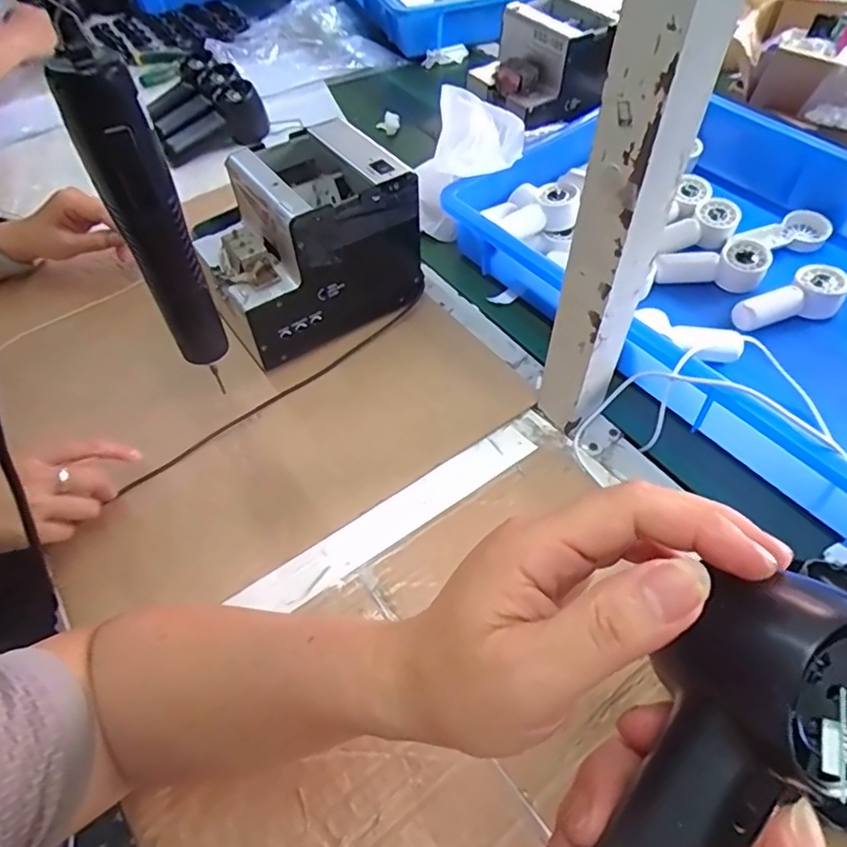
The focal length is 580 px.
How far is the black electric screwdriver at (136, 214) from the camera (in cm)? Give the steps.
Edges: (75, 51), (221, 389)
Real span across the view ≈ 21.8 cm
Apparent span = √((221 − 75)² + (389 − 51)²) = 368 px
Distance from the camera = focal length × real span ÷ apparent span = 580 × 21.8 ÷ 368 = 34.4 cm
